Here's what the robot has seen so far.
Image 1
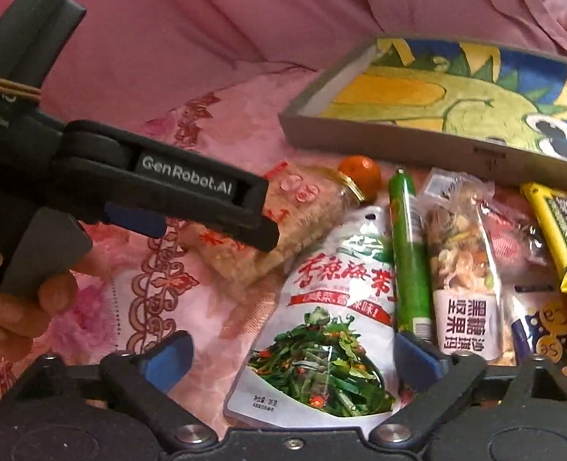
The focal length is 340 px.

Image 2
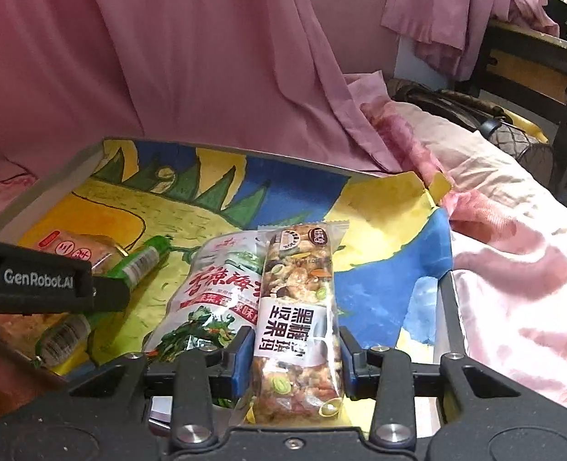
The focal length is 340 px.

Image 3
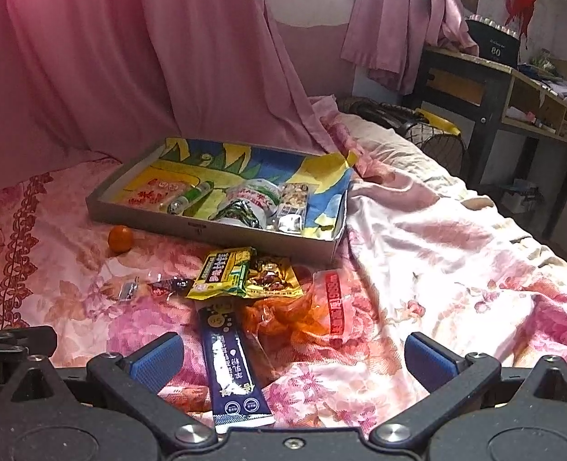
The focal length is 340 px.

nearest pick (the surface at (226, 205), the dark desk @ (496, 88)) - The surface at (226, 205).
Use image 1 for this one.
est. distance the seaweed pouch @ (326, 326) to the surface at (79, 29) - 552 mm.
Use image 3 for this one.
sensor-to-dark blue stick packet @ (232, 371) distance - 274 mm.
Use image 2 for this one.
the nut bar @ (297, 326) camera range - 121 mm.
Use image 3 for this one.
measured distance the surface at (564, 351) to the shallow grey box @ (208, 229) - 469 mm.
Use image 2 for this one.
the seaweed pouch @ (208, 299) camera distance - 191 mm.
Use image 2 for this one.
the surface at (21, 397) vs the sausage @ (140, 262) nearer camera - The surface at (21, 397).
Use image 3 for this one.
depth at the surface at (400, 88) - 991 mm.
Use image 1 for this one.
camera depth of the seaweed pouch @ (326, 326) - 162 mm.
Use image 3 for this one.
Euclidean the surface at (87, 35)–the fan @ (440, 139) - 801 mm.
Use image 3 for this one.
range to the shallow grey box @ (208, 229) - 415 mm.
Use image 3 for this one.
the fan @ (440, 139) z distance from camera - 714 mm.
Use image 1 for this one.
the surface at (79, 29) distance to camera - 396 mm.
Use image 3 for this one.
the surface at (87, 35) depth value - 522 mm.
